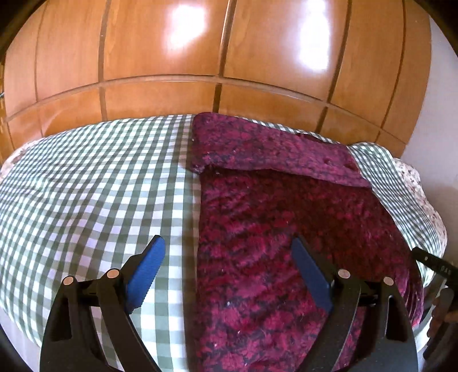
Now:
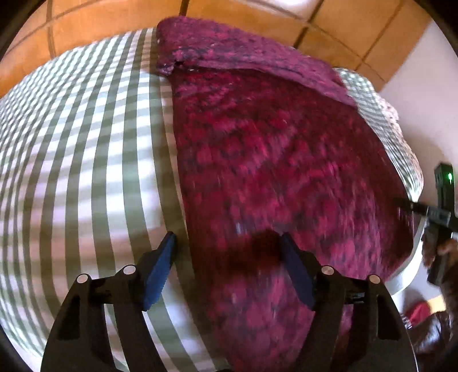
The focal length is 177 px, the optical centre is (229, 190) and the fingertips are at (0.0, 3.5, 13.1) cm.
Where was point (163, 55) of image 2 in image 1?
[195, 157]
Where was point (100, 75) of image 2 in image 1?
[146, 160]
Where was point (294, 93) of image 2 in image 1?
[304, 189]
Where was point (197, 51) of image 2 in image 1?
[222, 157]
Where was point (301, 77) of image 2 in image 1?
[312, 172]
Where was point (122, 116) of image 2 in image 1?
[161, 205]
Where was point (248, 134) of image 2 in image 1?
[252, 236]
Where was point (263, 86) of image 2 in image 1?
[275, 187]
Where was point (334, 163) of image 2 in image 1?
[328, 254]
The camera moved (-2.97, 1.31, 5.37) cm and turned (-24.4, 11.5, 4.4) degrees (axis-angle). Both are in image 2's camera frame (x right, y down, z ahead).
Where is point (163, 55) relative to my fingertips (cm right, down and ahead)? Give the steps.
In image 1: (195, 157)
Lens distortion: too large to triangulate
Depth by eye ≈ 16.0 cm
Right of the camera ≈ -8.2 cm
Down from the camera ≈ -16.6 cm
Offset = (right, down, depth) − fingertips = (-8.2, -16.6, 16.0) − (0.0, 3.5, 13.1) = (-8.2, -20.1, 2.9) cm
Is that point where the fingertips would close? no
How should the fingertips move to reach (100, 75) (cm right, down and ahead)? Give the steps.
In image 1: (146, 160)
Lens distortion: too large to triangulate
Depth by eye ≈ 15.9 cm
Right of the camera ≈ -18.3 cm
Down from the camera ≈ -16.3 cm
Offset = (right, down, depth) − fingertips = (-18.3, -16.3, 15.9) − (0.0, 3.5, 13.1) = (-18.3, -19.8, 2.8) cm
Is that point where the fingertips would close? no
